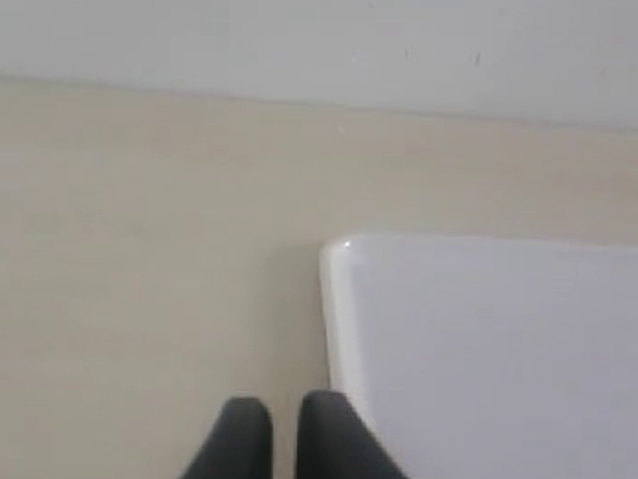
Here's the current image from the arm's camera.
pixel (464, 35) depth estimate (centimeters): 66
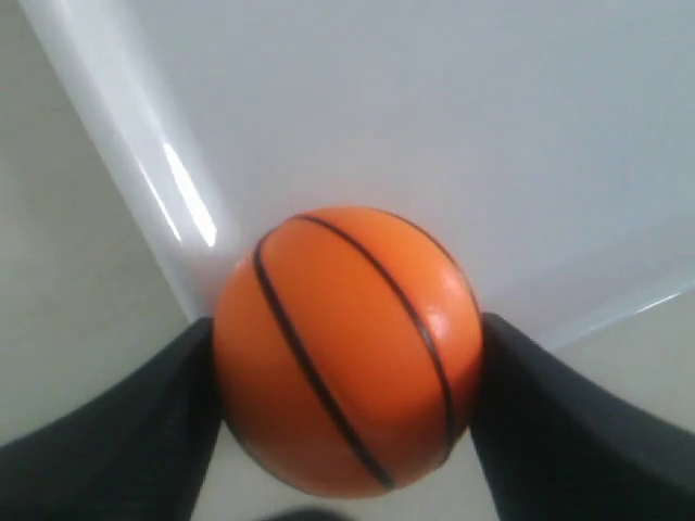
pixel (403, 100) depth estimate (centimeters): 14
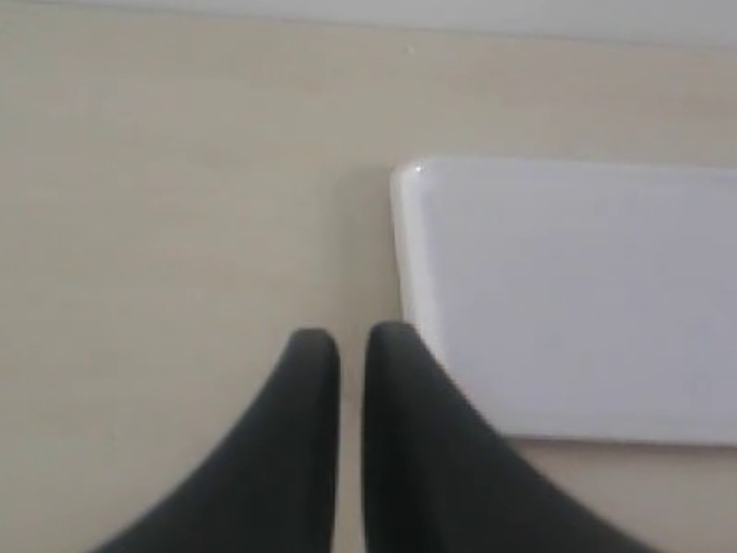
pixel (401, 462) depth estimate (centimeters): 8
